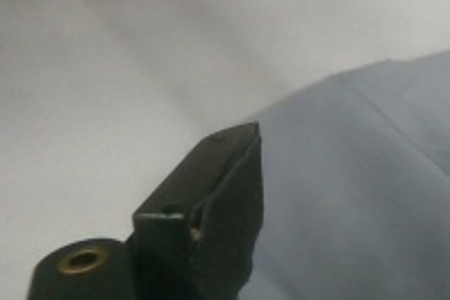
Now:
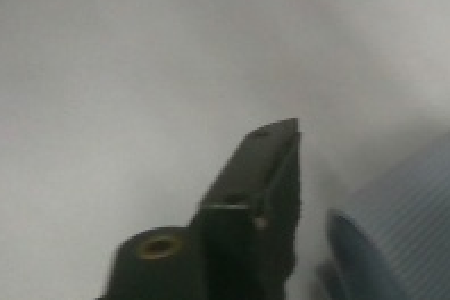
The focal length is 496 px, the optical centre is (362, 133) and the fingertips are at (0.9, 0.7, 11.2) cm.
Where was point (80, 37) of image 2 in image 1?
[51, 71]
